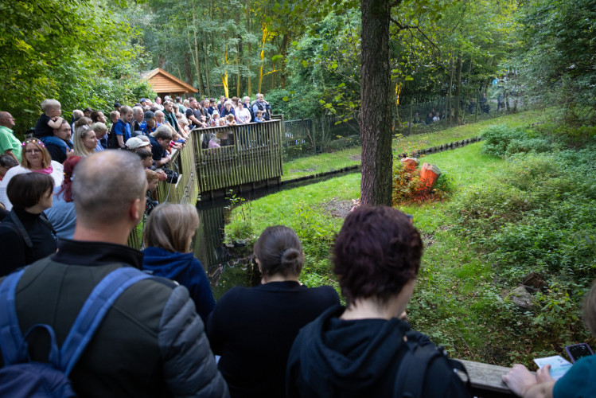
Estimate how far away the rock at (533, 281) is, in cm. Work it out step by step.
Opposite edges: (523, 278), (547, 285)
Real span ~ 29.9 cm
Apparent span = sqrt((547 - 523)**2 + (285 - 278)**2) = 25 px
Focal length ~ 390 px
Depth = focal length * real span / apparent span = 390 * 29.9 / 25 = 466.4 cm
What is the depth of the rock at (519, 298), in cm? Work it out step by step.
Opposite edges: (513, 289), (530, 307)
Real span ~ 27.5 cm
Apparent span = sqrt((530 - 513)**2 + (307 - 289)**2) = 25 px
Depth = focal length * real span / apparent span = 390 * 27.5 / 25 = 429.0 cm
